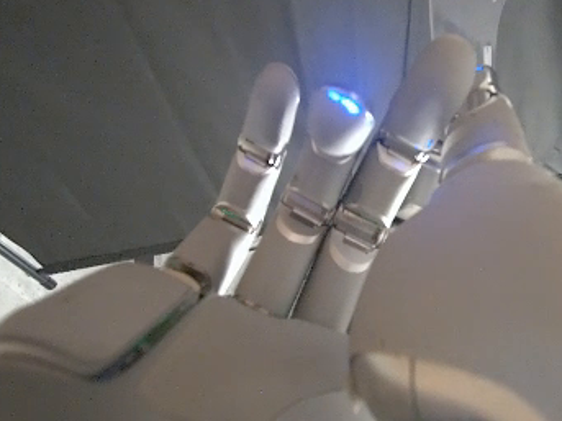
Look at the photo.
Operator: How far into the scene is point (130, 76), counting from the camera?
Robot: In this image, the depth of point (130, 76) is roughly 56.2 cm.
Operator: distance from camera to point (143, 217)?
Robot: Along the camera's viewing axis, point (143, 217) is 76.5 cm out.
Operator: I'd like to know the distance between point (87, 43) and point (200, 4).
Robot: A string stretched from point (87, 43) to point (200, 4) would measure 15.3 cm.
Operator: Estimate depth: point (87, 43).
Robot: In camera coordinates, point (87, 43) has a depth of 52.9 cm.
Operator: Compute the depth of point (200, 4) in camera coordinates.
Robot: In camera coordinates, point (200, 4) has a depth of 49.7 cm.
